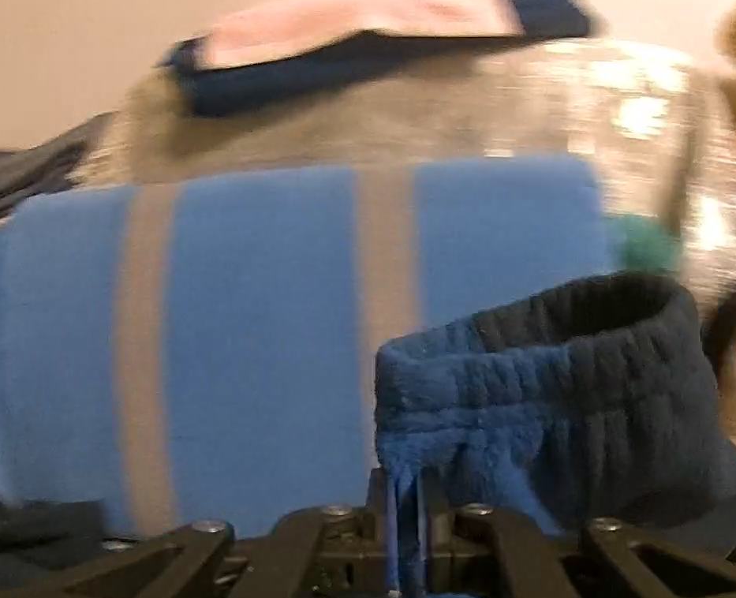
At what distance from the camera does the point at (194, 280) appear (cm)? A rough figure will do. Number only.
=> 50
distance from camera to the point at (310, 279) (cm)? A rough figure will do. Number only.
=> 49
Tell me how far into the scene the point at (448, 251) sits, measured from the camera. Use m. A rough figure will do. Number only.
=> 0.49
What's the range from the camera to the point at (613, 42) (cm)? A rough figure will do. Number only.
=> 58
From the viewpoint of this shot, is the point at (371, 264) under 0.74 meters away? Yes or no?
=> Yes.
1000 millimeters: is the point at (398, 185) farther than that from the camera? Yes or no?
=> No.
